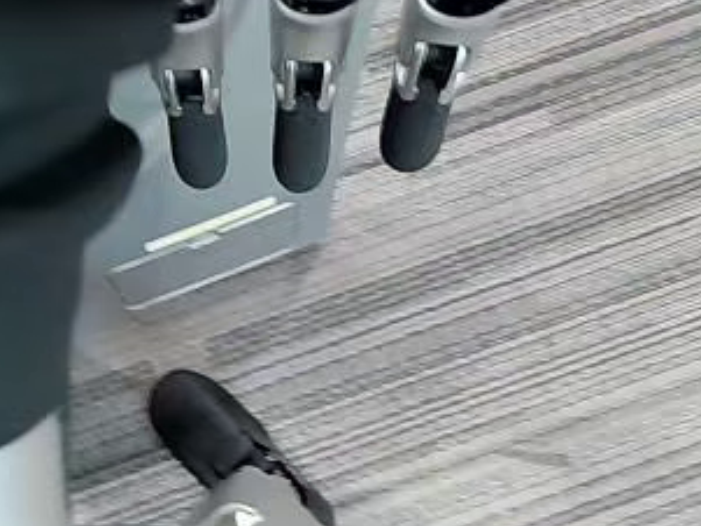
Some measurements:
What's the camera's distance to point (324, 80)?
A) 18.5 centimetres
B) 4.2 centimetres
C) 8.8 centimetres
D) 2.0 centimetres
A

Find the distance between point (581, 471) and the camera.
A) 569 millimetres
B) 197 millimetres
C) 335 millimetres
A

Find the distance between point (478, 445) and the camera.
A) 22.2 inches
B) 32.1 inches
A

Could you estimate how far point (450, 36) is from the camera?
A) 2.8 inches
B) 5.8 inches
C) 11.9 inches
B

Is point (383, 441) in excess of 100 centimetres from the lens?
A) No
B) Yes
A

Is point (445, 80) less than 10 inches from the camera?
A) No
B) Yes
B

